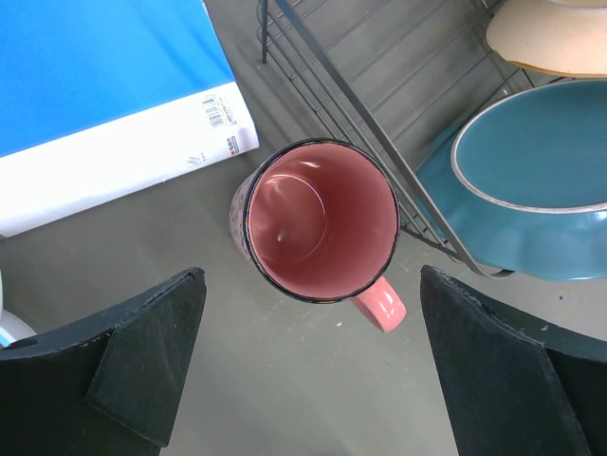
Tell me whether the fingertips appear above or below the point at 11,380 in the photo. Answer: above
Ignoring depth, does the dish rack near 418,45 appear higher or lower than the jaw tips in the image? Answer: higher
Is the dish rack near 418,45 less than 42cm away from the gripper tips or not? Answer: yep
